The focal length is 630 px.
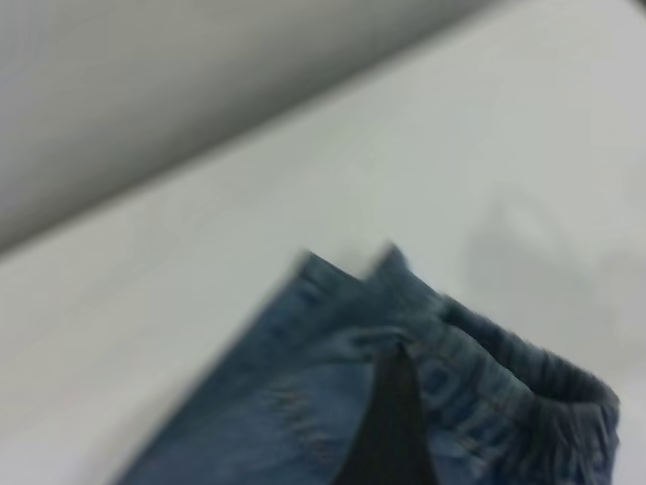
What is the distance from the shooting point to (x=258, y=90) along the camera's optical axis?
1.809 feet

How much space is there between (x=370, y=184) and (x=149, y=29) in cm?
19.4

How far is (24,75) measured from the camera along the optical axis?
422mm

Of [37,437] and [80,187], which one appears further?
[80,187]

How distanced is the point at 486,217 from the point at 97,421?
0.950 ft

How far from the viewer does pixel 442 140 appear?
495mm

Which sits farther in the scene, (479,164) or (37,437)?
(479,164)

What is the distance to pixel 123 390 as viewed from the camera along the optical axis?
1.172 feet

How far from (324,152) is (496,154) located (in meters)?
0.137

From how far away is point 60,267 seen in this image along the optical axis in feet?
1.276

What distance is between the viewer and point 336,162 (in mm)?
466

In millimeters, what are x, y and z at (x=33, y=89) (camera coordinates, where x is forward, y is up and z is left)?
(432, 102, 192)

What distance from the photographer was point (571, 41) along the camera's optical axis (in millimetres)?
593

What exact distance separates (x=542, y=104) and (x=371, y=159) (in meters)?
0.171

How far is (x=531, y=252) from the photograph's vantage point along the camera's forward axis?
17.71 inches

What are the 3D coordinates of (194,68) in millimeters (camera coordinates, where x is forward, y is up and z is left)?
(504, 136, 101)

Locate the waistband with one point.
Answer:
(533, 398)
